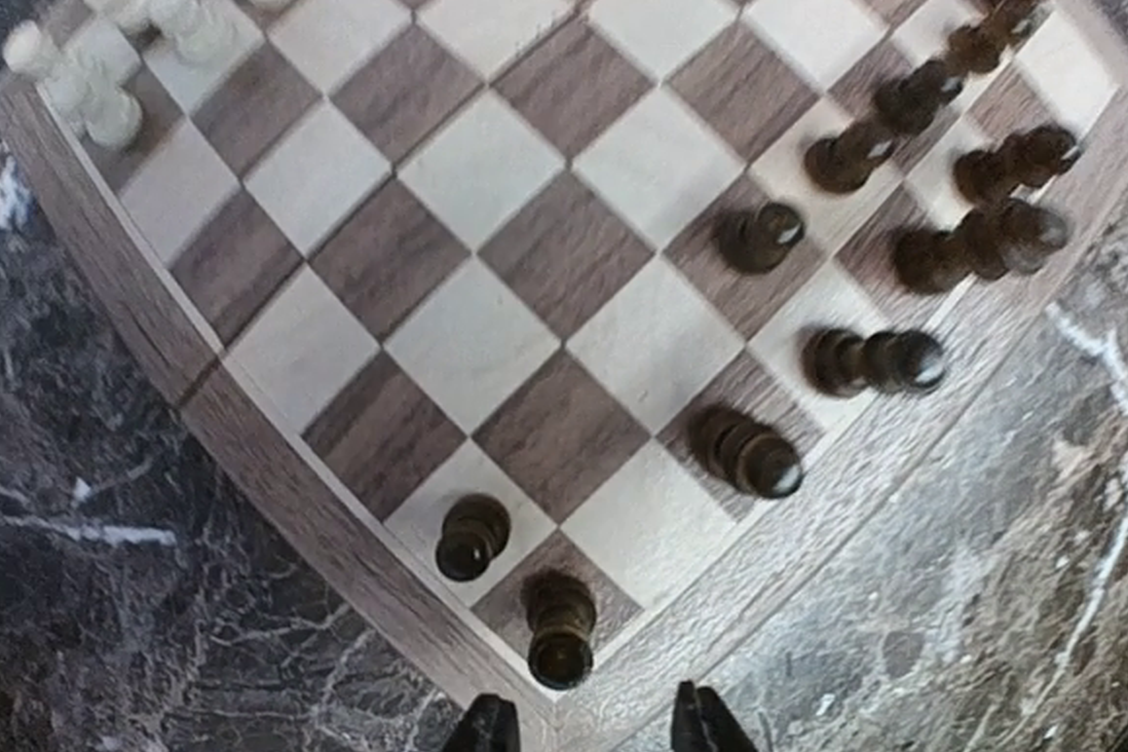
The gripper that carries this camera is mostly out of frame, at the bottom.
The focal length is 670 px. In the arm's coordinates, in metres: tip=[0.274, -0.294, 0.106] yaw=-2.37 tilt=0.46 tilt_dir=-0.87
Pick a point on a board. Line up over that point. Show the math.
Board: pixel (400, 244)
Spot straight below the gripper: (590, 649)
Offset right in the picture ≈ -0.042 m
Offset up in the picture ≈ 0.086 m
Picture right, in the arm's axes = (cos(yaw), sin(yaw)) = (cos(-2.37), sin(-2.37)) = (-0.717, -0.697)
Picture up, in the arm's axes = (-sin(yaw), cos(yaw)) = (0.697, -0.717)
Move = offset right × picture right + offset up × picture up = -0.042 × (-0.717, -0.697) + 0.086 × (0.697, -0.717) = (0.090, -0.032) m
New position = tip + move = (0.274, -0.294) + (0.090, -0.032) = (0.364, -0.326) m
Length of the move = √(0.090² + (-0.032)²) = 0.096 m
Already lined up (within 0.02 m)? 0.096 ≥ 0.02, so no
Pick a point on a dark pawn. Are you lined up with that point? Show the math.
Dark pawn: pixel (895, 363)
Spot straight below the gripper: (590, 649)
Offset right in the picture ≈ 0.055 m
Offset up in the picture ≈ 0.054 m
Picture right, in the arm's axes = (cos(yaw), sin(yaw)) = (cos(-2.37), sin(-2.37)) = (-0.717, -0.697)
Picture up, in the arm's axes = (-sin(yaw), cos(yaw)) = (0.697, -0.717)
Move = offset right × picture right + offset up × picture up = 0.055 × (-0.717, -0.697) + 0.054 × (0.697, -0.717) = (-0.002, -0.077) m
New position = tip + move = (0.274, -0.294) + (-0.002, -0.077) = (0.272, -0.371) m
Length of the move = √((-0.002)² + (-0.077)²) = 0.077 m
Lined up (within 0.02 m)? 0.077 ≥ 0.02, so no
